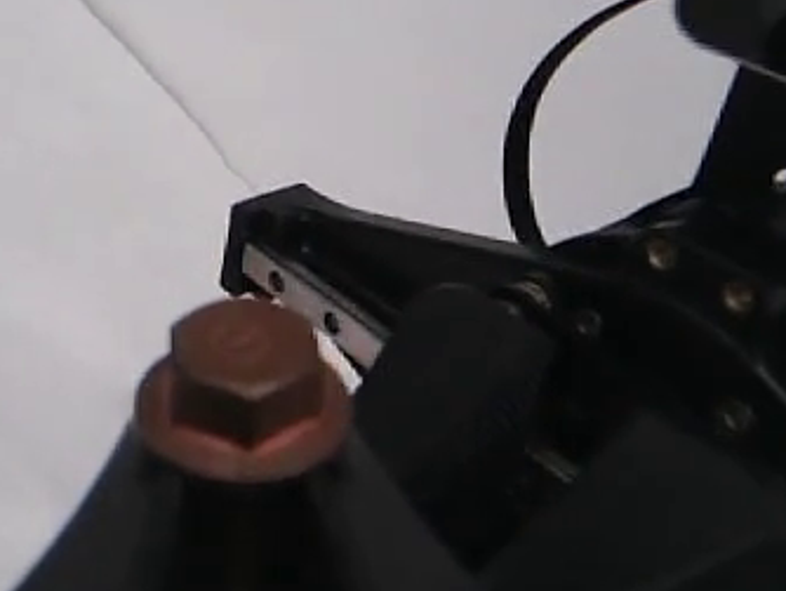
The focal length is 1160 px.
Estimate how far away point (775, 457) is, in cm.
15.7
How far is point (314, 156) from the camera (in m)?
0.804
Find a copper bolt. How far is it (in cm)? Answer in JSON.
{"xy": [241, 408], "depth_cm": 9.6}
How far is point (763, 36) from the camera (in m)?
0.179
